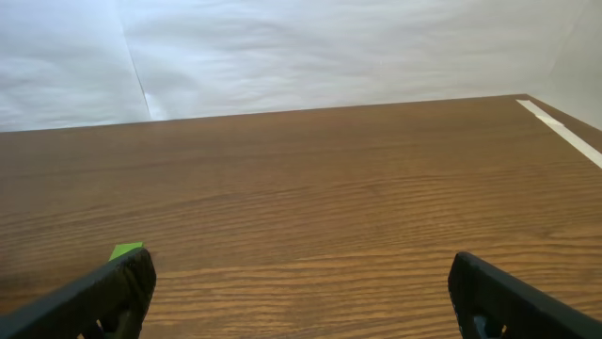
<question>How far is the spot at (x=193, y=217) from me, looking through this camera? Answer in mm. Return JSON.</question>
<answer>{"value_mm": 375}</answer>
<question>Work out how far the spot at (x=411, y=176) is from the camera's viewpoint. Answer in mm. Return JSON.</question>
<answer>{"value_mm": 427}</answer>
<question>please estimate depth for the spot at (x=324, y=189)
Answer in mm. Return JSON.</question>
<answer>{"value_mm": 411}</answer>
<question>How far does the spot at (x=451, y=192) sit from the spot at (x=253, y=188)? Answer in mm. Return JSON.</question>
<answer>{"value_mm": 260}</answer>
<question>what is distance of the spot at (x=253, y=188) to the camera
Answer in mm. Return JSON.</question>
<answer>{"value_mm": 419}</answer>
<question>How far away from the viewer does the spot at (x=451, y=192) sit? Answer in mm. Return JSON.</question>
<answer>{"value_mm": 396}</answer>
